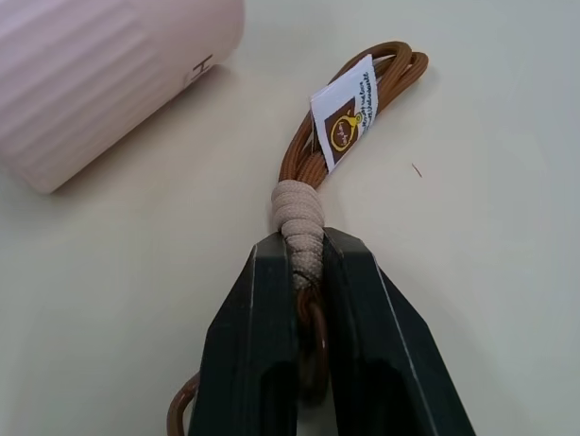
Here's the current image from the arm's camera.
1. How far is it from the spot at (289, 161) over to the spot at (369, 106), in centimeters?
Close to 3.3 cm.
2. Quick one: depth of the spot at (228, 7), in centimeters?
11.7 cm from the camera.
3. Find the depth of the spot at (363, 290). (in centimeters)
About 6.7 cm.
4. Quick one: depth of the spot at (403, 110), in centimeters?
About 13.4 cm from the camera.
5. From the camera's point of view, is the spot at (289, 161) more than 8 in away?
No.
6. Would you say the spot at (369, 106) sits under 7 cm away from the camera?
No.
